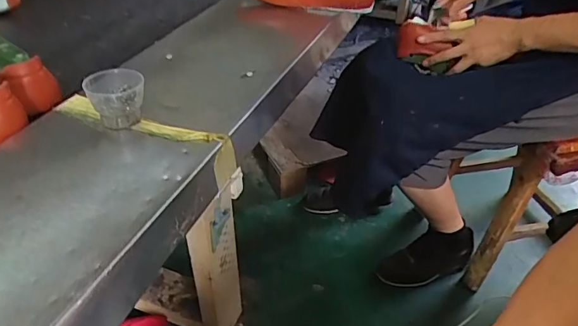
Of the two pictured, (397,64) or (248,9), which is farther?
(397,64)

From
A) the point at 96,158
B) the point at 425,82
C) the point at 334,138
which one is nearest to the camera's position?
the point at 96,158

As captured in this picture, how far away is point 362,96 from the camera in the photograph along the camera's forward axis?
1020 millimetres

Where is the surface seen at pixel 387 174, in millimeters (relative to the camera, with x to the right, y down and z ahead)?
(209, 24, 976)

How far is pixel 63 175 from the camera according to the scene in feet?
1.507

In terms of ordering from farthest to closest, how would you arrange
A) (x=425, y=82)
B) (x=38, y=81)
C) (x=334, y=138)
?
(x=334, y=138) > (x=425, y=82) > (x=38, y=81)

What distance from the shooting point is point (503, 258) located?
1.226m

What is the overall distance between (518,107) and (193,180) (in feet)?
2.296

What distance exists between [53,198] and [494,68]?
83.6 centimetres

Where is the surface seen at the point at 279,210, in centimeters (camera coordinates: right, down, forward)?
(-3.0, 14.5, 141.1)

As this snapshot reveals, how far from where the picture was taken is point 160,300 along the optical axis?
3.486ft

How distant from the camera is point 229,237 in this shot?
2.992ft

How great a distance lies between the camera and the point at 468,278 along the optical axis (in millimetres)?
1179

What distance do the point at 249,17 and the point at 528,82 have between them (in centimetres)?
55.3

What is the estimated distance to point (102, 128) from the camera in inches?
20.80

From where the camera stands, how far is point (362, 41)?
7.412 ft

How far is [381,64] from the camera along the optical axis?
1.028 meters

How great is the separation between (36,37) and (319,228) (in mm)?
865

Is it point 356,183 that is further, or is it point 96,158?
point 356,183

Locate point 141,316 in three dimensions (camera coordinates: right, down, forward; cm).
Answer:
(-33.3, 34.6, 103.8)

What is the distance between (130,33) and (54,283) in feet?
1.959

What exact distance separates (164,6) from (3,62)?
35.4 centimetres

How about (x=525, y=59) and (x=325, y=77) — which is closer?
(x=525, y=59)
